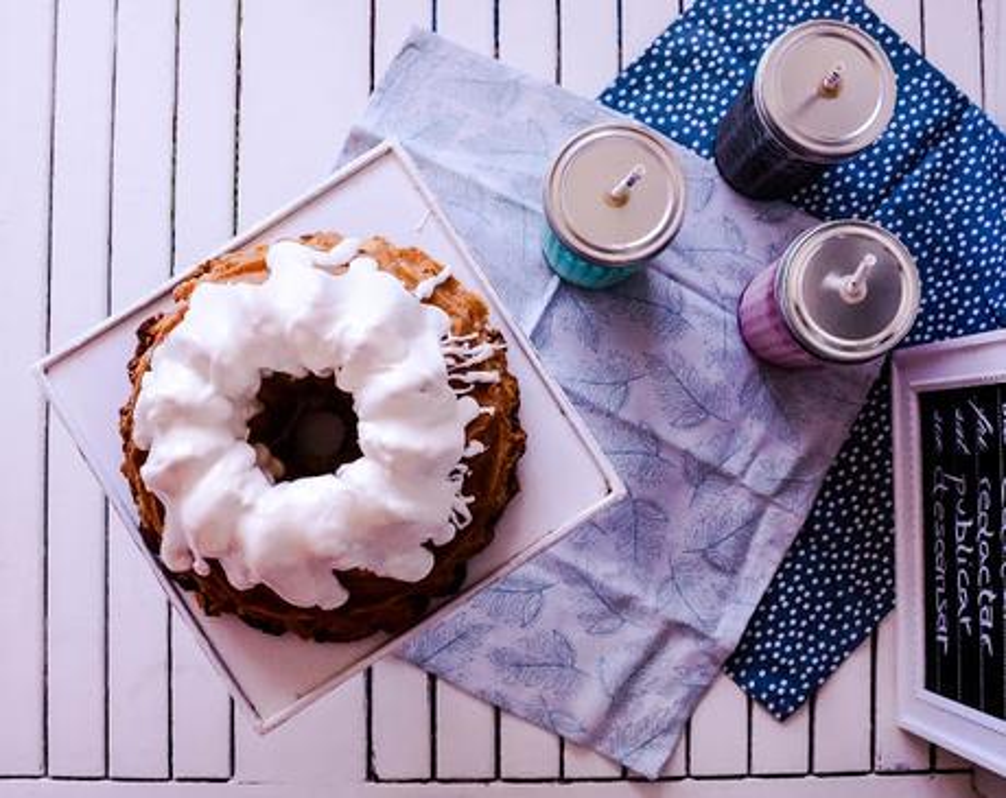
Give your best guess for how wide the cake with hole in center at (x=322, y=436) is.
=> around 20.0 cm
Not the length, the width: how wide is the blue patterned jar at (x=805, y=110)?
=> around 7.9 cm
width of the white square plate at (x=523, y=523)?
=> around 23.5 cm
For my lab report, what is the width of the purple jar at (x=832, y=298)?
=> around 8.3 cm
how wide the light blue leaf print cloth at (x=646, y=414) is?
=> around 34.7 cm
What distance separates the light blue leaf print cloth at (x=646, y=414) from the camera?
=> around 121.7 cm
